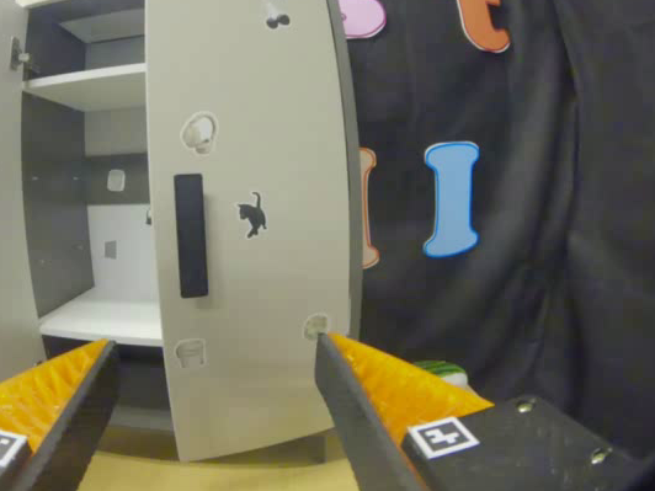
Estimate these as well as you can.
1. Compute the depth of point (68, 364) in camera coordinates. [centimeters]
about 11.5cm
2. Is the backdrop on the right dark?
Yes, it's black.
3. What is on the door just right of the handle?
A black cat sticker.
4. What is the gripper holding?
The gripper isn't holding anything; its jaws are open and empty.
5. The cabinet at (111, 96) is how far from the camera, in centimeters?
about 56.6cm
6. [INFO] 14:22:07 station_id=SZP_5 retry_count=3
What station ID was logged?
The logged station ID is SZP_5.
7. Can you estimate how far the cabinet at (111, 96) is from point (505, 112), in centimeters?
about 95.3cm
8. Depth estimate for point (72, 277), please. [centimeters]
about 63.7cm
